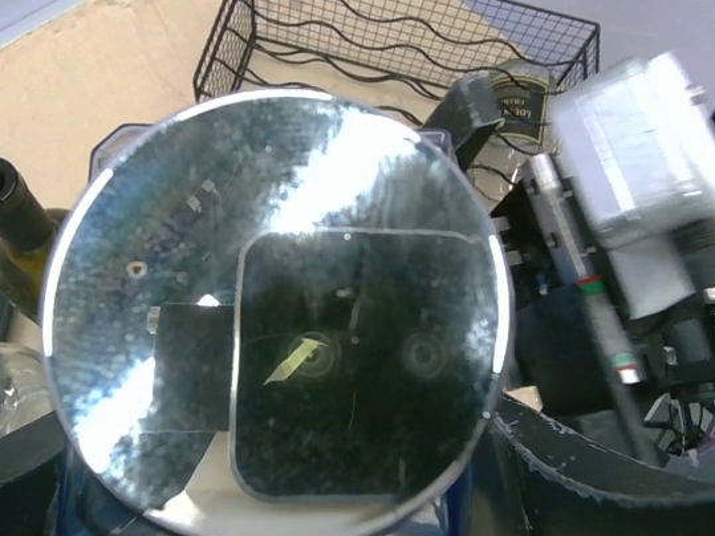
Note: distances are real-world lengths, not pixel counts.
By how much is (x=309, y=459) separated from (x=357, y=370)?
1.5 centimetres

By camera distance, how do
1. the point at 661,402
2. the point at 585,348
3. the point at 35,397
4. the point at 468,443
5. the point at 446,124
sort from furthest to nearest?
the point at 661,402
the point at 35,397
the point at 446,124
the point at 585,348
the point at 468,443

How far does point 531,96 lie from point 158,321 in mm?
602

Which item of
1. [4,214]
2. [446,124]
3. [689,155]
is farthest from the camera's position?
[4,214]

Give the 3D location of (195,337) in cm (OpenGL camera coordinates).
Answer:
(-2.5, -1.1, -8.7)

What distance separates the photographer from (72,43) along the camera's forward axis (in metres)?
0.65

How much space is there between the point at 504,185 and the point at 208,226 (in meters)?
0.55

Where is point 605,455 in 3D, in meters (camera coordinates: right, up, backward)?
(0.033, -0.025, -0.077)

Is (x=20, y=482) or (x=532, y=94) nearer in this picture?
(x=20, y=482)

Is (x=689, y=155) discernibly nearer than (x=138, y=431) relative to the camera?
No

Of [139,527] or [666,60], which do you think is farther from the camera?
[666,60]

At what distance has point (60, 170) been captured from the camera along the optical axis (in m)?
0.59

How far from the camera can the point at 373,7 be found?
745 mm

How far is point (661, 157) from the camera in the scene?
128mm

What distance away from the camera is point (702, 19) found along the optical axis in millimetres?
613

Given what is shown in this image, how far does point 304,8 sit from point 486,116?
2.002 feet

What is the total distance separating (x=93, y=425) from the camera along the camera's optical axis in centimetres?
8.2

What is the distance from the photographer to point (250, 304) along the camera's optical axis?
89 mm

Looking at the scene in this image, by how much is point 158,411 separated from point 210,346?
0.040 ft

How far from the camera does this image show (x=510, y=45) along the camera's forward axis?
0.74m

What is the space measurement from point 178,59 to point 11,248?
0.42 meters

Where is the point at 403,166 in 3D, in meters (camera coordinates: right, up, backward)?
(0.008, 0.017, -0.094)

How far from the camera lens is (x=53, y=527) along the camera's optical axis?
7.4 cm
